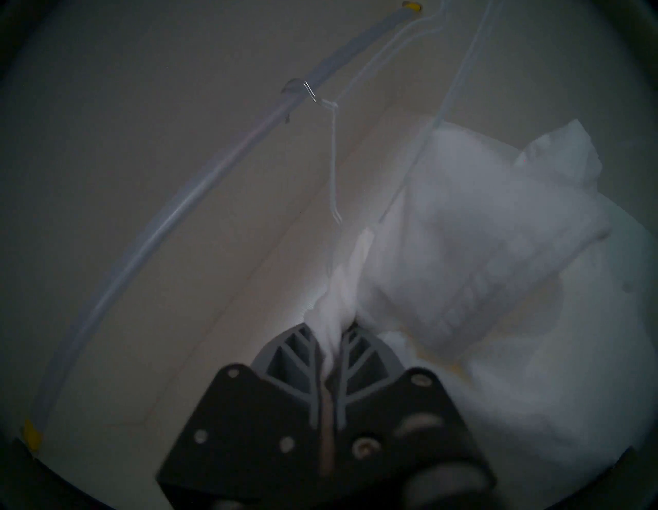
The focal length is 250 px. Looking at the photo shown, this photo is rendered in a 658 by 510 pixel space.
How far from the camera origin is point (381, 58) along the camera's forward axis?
512mm

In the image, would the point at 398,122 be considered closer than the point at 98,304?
No

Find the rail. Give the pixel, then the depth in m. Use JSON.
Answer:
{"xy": [172, 213], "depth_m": 0.238}

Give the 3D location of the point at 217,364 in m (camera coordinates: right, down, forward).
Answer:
(-0.198, 0.200, 0.430)

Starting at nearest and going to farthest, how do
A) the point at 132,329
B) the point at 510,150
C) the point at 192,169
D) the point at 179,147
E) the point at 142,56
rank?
1. the point at 142,56
2. the point at 179,147
3. the point at 192,169
4. the point at 132,329
5. the point at 510,150

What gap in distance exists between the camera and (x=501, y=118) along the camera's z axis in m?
0.53

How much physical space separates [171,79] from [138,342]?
33.9 cm

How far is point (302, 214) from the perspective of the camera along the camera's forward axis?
0.55 meters

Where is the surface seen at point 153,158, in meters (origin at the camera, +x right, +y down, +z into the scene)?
(-0.177, -0.097, 0.232)

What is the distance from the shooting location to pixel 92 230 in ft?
0.69

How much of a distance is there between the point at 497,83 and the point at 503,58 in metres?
0.06

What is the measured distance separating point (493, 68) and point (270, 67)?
48.5 cm

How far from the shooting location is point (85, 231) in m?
0.20

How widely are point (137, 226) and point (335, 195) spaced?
1.299ft

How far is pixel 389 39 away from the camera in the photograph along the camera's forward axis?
1.620ft

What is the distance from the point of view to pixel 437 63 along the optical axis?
0.52m

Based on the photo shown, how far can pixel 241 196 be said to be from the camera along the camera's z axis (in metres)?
0.38

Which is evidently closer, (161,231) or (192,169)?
(161,231)
